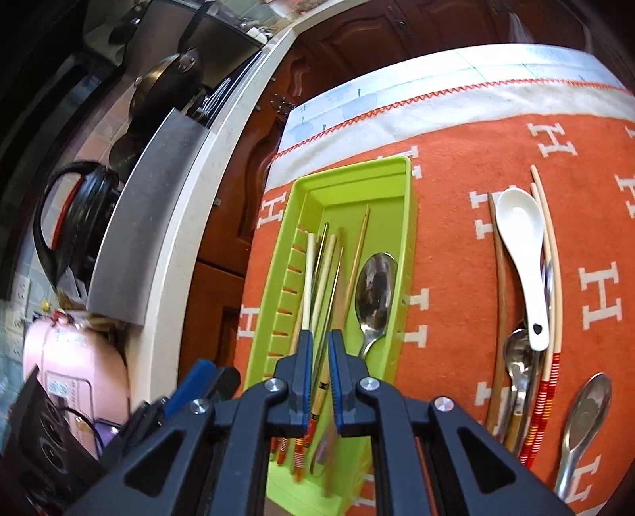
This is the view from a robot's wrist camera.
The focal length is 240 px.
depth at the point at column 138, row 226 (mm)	264
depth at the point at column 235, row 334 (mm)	356
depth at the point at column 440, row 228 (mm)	177
